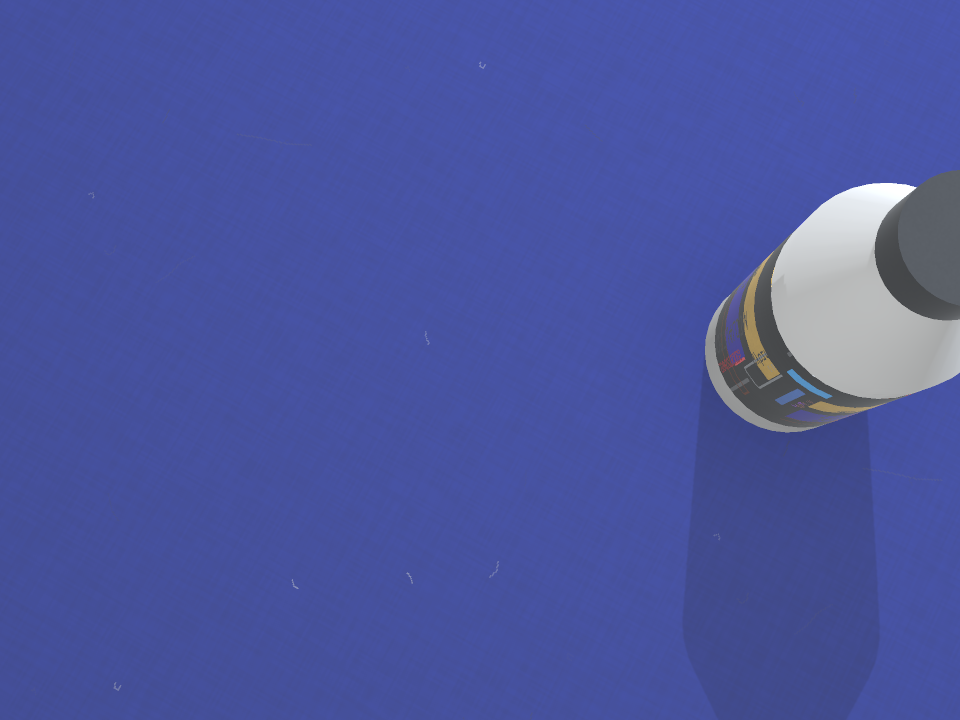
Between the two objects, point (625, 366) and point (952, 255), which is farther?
point (625, 366)

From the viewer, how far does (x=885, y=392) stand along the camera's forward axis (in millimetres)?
261

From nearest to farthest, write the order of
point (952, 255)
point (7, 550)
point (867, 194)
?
point (952, 255) < point (867, 194) < point (7, 550)

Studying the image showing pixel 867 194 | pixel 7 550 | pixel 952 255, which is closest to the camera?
pixel 952 255

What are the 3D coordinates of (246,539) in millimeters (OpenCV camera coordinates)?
(-75, 58, 342)

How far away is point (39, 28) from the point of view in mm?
373

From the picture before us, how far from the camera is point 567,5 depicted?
37.6 cm

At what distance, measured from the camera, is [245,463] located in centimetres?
34.6

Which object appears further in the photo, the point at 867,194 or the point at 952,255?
the point at 867,194

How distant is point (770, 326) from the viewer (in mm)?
279

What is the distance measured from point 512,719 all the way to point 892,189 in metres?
0.194

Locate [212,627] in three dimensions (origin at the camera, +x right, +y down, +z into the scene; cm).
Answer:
(-8.5, 8.5, 33.7)

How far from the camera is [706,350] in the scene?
0.352m

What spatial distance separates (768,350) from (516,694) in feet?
0.445

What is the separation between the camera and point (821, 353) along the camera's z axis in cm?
25.8

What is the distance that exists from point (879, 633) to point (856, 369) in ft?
0.408

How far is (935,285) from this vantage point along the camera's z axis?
22.1cm

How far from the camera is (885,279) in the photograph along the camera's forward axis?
0.233 m

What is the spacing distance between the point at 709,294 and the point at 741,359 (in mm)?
50

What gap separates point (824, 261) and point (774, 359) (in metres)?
0.042

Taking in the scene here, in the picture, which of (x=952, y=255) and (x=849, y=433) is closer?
(x=952, y=255)

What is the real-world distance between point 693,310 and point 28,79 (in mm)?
244

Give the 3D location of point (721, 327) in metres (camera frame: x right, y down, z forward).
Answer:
(0.076, -0.010, 0.331)
